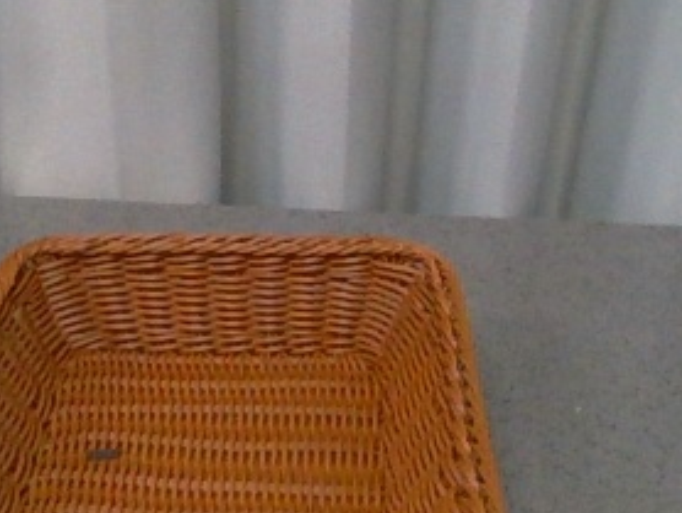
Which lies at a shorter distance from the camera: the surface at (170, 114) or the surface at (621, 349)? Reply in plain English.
Looks like the surface at (621, 349).
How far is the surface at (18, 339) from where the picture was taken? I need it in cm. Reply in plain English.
Roughly 49.0 cm.
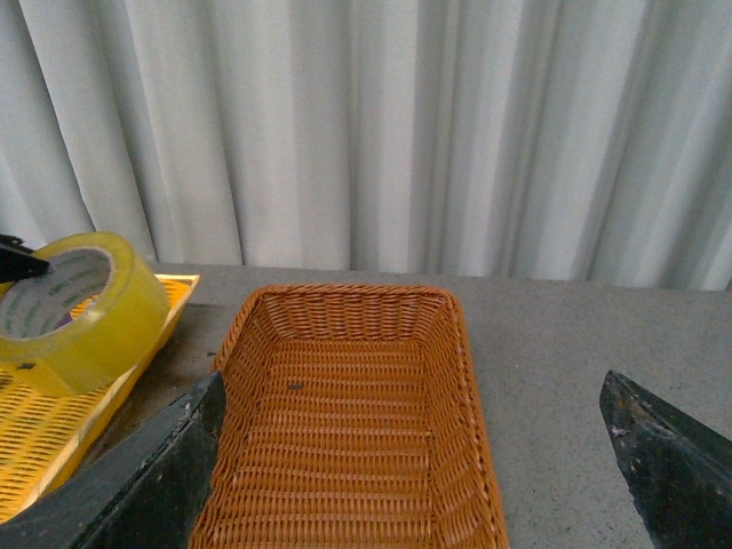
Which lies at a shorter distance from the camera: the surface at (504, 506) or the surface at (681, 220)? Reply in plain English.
Looks like the surface at (504, 506).
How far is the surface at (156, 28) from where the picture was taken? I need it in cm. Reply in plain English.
Roughly 53.6 cm.
